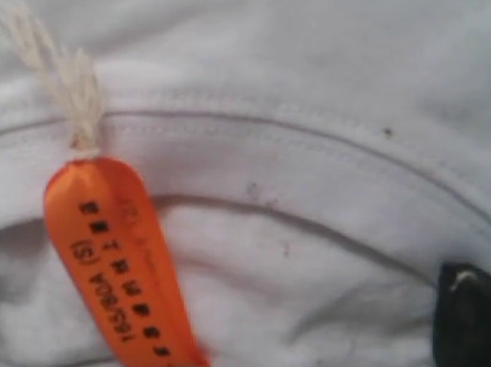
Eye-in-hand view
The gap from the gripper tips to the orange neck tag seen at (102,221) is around 3.2 cm.
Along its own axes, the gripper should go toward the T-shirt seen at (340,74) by 2.5 cm to the right and 4.7 cm up.
